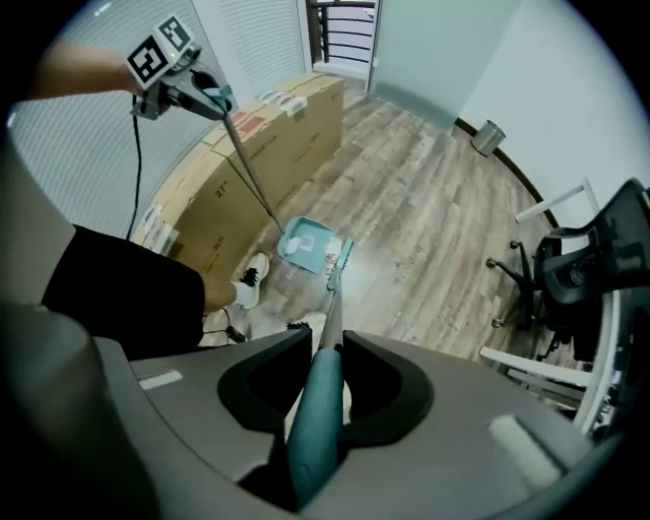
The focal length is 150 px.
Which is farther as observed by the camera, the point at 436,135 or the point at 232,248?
the point at 436,135

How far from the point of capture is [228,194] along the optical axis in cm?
48.1

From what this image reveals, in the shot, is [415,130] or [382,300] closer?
[382,300]

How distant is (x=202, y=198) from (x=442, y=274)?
1.134 metres

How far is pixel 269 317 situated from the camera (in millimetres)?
721

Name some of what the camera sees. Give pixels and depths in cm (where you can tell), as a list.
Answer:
- dark teal grip (317,423)
- dustpan (309,244): 78.8 cm
- small metal bin (489,137)

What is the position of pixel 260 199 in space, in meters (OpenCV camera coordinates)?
(-0.316, -0.267, 0.657)

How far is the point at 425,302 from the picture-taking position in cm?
70.9

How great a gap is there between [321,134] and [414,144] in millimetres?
782

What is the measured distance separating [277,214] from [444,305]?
1065 mm

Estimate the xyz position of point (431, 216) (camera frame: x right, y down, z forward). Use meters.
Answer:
(0.621, -0.239, 0.804)

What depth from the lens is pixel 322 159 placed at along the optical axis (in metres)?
0.866

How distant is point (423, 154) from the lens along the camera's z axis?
910mm

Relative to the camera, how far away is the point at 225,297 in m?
0.487

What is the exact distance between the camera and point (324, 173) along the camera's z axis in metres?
0.888

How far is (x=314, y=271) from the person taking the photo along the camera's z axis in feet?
2.445

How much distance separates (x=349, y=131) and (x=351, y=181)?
50.7cm

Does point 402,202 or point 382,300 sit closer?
point 382,300
